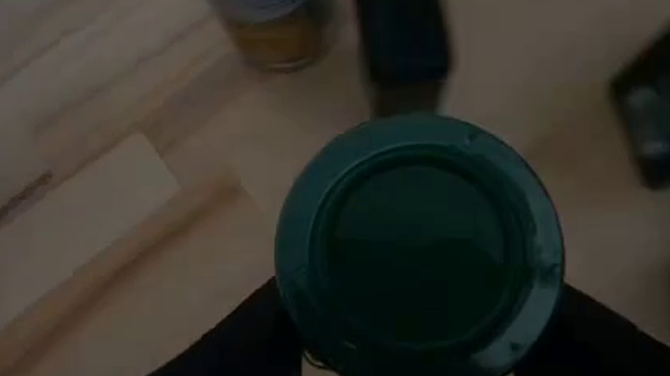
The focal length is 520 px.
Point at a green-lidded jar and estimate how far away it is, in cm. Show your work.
Position in the image: (417, 257)
Endpoints: (288, 196), (550, 318)
Span in the image = sqrt((550 - 288)^2 + (318 - 196)^2) = 289 px
Physical span: about 4.3 cm
Depth = focal length * physical span / span in the image = 520 * 4.3 / 289 = 7.7 cm
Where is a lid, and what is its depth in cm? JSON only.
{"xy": [310, 338], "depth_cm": 8.0}
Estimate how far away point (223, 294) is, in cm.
25.7
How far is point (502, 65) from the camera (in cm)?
26.7
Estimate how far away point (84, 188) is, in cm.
27.4
